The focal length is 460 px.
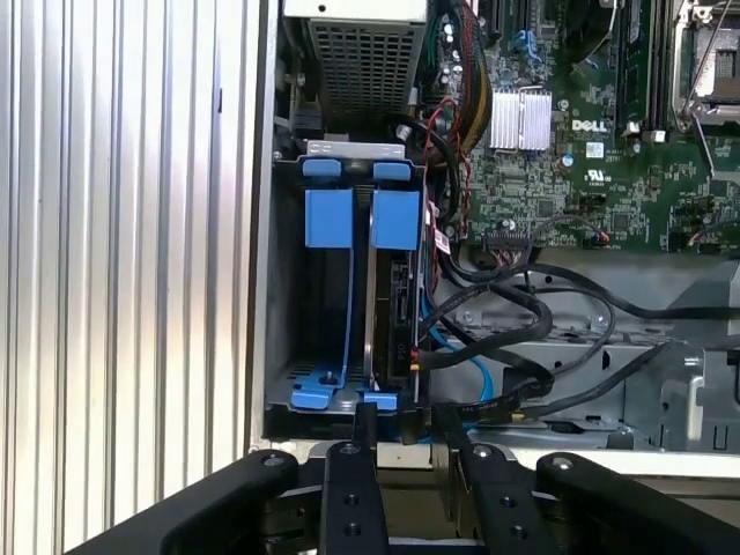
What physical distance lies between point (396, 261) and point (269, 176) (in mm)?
67

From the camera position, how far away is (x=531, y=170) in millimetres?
342

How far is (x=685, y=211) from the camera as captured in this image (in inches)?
13.52

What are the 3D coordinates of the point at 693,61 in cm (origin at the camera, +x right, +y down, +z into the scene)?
(24.4, -16.7, 34.1)

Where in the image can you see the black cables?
(541, 317)

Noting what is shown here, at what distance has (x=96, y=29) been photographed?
35.9 centimetres

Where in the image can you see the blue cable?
(486, 380)

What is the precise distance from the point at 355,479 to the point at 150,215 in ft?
1.074

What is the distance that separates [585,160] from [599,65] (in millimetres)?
72

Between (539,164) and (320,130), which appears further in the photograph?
(539,164)

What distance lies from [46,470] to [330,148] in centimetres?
35.1

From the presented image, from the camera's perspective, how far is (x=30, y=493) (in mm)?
358

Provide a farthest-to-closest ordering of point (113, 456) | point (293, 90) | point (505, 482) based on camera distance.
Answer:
point (113, 456) → point (293, 90) → point (505, 482)

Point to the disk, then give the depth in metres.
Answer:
[394, 302], 0.212 metres

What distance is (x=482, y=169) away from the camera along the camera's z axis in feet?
1.120

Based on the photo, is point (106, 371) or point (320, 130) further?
point (106, 371)

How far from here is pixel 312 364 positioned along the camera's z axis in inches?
10.94

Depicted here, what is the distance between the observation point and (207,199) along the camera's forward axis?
1.190 ft

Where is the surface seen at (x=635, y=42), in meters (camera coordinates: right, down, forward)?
(0.191, -0.173, 0.325)

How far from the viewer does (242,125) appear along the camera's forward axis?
14.35 inches
